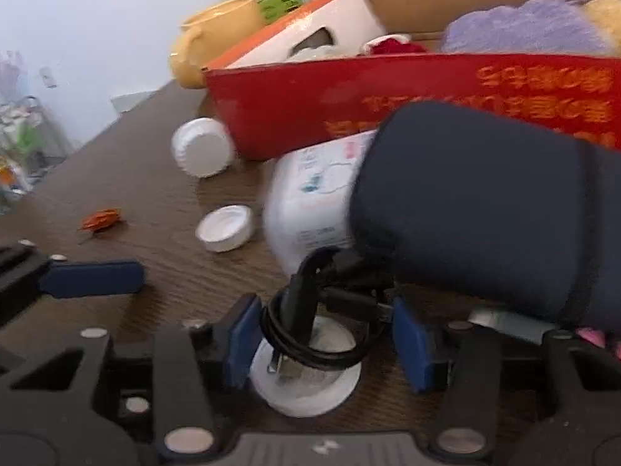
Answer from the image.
If the robot picked up the white cap at <202, 146>, which horizontal direction would it need to carry it to reach the dark pouch? right
Does the white cap at <202, 146> measure more than 0.09 meters in width? no
To head to the dark pouch, should the white cap at <202, 146> move down or up in the image? down
To reach where the dark pouch sits, must the white cap at <202, 146> move closer to the camera or farther from the camera? closer
